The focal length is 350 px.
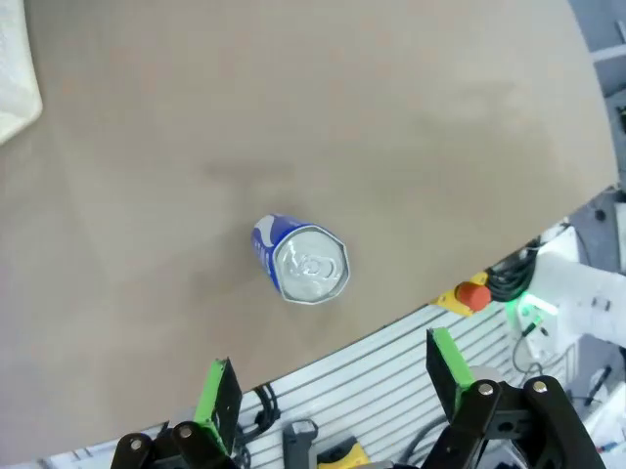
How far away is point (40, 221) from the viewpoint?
0.284 m

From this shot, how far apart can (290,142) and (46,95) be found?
266 millimetres

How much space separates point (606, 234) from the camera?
1.759m

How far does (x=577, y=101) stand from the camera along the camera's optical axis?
1.420ft

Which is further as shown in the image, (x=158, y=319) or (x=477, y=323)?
(x=477, y=323)

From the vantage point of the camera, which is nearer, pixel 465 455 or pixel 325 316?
pixel 465 455

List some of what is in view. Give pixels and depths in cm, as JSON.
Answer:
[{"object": "can", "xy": [301, 260], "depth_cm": 21.3}]

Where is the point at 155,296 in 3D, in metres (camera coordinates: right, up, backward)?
(-0.157, -0.056, -0.324)

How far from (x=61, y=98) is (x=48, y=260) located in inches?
6.52

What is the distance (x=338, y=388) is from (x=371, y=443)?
0.470 feet

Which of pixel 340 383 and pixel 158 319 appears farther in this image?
pixel 340 383

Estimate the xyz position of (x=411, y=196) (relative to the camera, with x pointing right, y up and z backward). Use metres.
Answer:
(0.107, 0.048, -0.376)

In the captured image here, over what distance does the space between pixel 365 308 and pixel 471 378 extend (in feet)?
0.925

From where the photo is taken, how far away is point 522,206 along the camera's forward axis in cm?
42.0

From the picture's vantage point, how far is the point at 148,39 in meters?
0.288

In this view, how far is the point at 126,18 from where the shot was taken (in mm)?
277

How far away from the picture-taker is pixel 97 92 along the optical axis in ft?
0.928

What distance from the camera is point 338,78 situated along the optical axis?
340 millimetres
